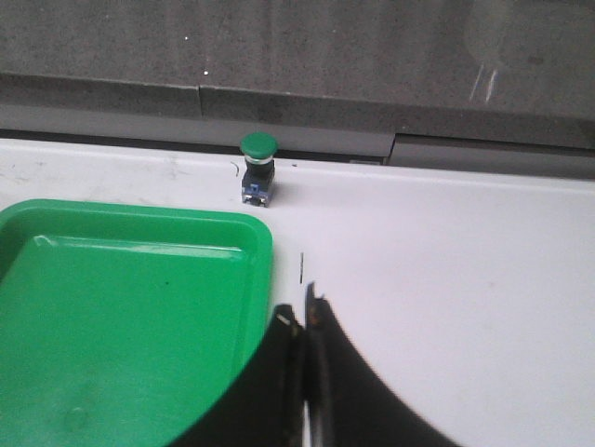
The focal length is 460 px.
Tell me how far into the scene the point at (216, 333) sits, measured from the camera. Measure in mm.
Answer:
393 mm
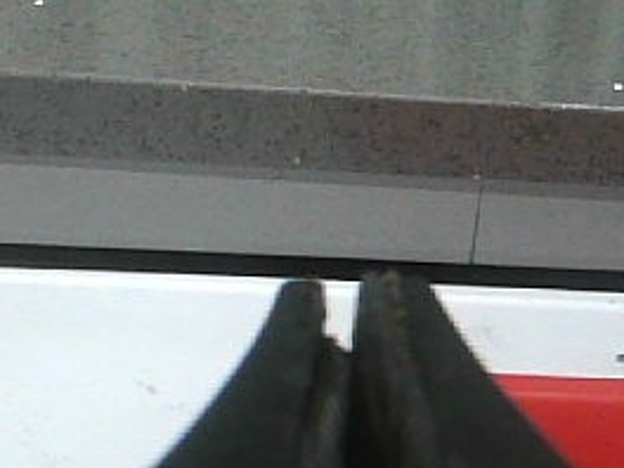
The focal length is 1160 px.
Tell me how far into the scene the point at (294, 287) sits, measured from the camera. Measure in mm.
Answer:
122 mm
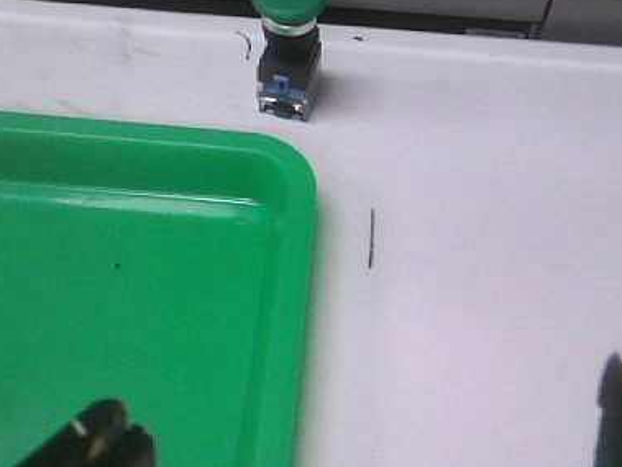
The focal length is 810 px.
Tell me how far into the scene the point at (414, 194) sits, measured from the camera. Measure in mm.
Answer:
437 mm
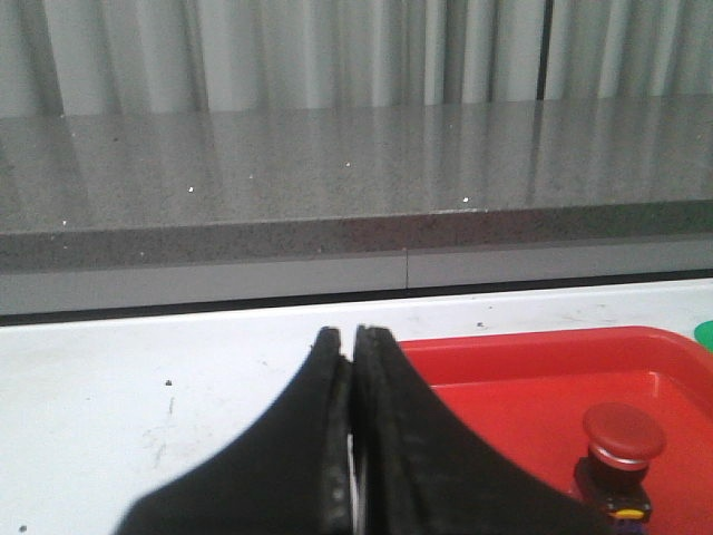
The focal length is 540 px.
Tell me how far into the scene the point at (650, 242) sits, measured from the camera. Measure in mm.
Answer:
573 mm
